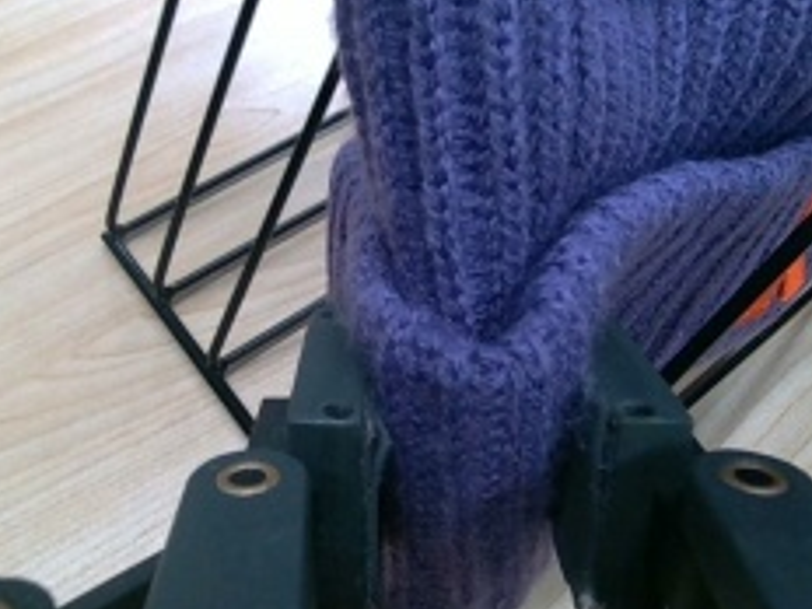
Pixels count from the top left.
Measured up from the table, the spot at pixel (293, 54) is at 0.0 inches.
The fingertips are 4.2 inches off the table.
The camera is 8.2 inches above the table.
